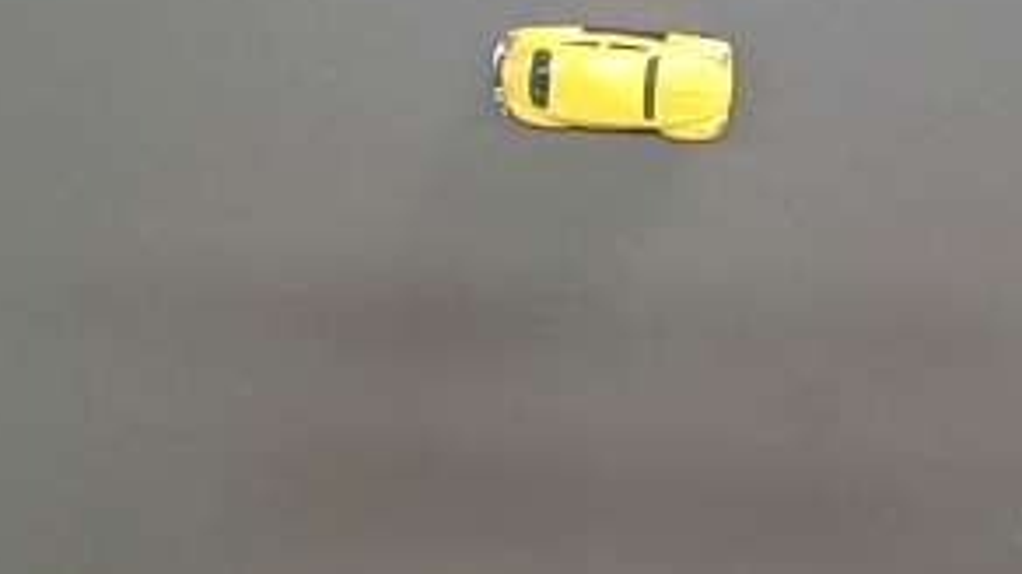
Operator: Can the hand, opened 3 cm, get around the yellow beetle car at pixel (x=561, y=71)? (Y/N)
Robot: N
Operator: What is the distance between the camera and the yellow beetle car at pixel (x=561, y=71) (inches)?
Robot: around 24 in
